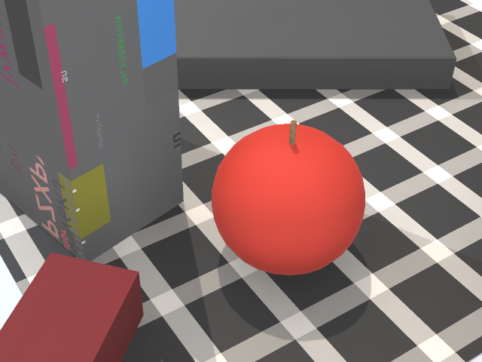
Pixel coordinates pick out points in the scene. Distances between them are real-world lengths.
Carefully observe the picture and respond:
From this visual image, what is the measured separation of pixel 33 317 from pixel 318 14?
0.27m

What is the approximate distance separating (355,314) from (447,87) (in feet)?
0.59

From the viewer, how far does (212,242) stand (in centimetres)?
33.2

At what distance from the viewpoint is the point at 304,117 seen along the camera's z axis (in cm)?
40.7

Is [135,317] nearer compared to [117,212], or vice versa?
[135,317]

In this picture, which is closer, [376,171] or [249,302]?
[249,302]

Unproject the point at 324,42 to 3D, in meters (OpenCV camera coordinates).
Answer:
(0.048, -0.079, 0.426)

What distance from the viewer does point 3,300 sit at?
1.004 feet

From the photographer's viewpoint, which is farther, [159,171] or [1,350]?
[159,171]

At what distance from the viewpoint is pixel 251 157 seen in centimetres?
29.0

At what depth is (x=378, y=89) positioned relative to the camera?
1.406 ft

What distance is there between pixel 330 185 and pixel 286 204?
1.9 cm

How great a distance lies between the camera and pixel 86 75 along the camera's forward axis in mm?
270

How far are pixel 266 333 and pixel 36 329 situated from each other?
0.292 ft

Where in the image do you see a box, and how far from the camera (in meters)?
[311,45], 0.423 meters

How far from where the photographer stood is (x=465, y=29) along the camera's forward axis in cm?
48.5

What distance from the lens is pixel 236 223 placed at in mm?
289

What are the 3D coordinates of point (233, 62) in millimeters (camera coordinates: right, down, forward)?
(-4, -66, 414)
